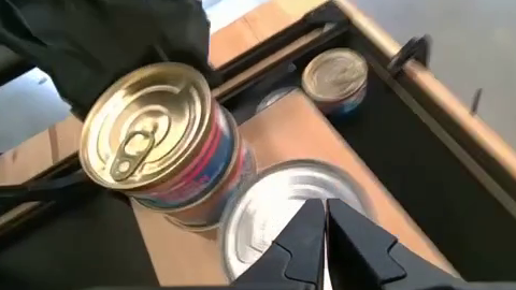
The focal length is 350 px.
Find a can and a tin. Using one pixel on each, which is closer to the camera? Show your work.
Can: pixel (334, 73), depth ≈ 48.3 cm
Tin: pixel (155, 154), depth ≈ 20.7 cm
Comparison: 20.7 < 48.3
Closer to the camera: tin
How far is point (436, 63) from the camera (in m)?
1.51
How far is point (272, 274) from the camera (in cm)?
6.1
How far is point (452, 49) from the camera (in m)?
1.53
